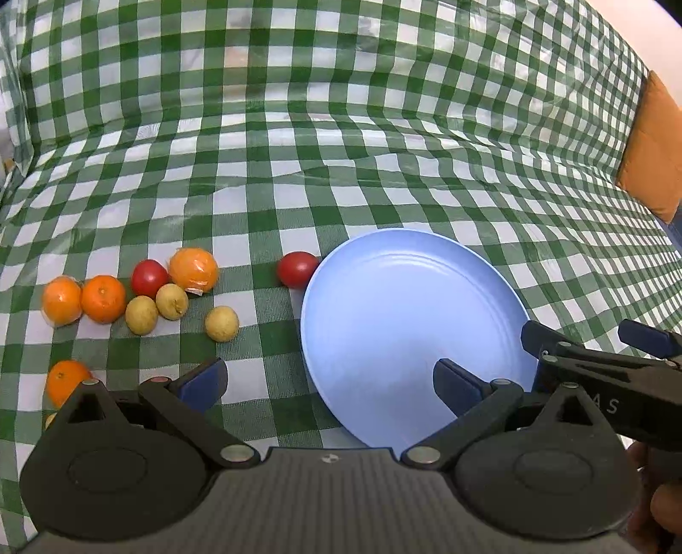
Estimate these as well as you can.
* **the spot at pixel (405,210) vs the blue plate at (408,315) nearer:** blue plate at (408,315)
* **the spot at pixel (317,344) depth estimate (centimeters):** 21
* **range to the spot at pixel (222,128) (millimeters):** 356
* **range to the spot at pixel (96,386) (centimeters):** 7
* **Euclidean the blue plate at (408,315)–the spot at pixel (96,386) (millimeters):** 221
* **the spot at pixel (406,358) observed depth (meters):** 0.23
